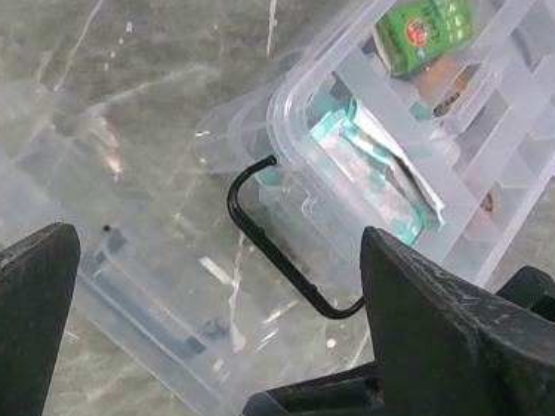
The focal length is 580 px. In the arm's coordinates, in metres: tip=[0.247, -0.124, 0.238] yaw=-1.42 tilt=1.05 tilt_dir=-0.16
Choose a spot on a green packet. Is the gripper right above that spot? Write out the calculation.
Green packet: pixel (428, 31)
Going straight down, the gripper lands at: (73, 235)
Offset right in the picture ≈ 0.159 m
Offset up in the picture ≈ 0.110 m
Picture right, in the arm's axes = (cos(yaw), sin(yaw)) = (cos(-1.42), sin(-1.42)) = (0.150, -0.989)
Picture up, in the arm's axes = (-sin(yaw), cos(yaw)) = (0.989, 0.150)
Move = offset right × picture right + offset up × picture up = 0.159 × (0.150, -0.989) + 0.110 × (0.989, 0.150) = (0.133, -0.141) m
New position = tip + move = (0.247, -0.124) + (0.133, -0.141) = (0.380, -0.265) m
Distance to move = √(0.133² + (-0.141)²) = 0.194 m
Lined up (within 0.02 m)? 0.194 ≥ 0.02, so no
